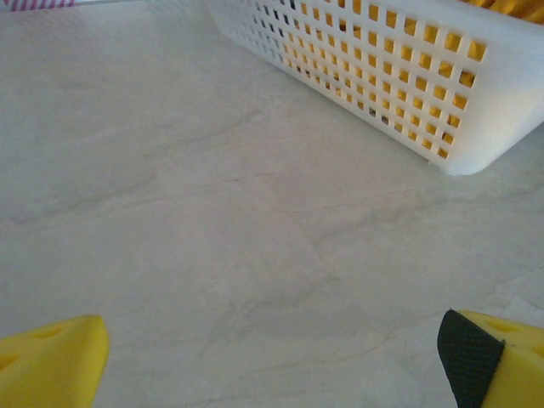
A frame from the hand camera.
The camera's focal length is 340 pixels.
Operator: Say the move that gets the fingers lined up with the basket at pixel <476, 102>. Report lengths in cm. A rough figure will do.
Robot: 9 cm right and 5 cm up.
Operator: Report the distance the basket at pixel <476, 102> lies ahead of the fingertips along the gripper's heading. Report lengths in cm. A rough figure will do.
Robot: Around 9 cm.
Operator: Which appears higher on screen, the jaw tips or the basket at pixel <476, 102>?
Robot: The basket at pixel <476, 102>.
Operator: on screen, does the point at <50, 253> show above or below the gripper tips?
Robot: Above.
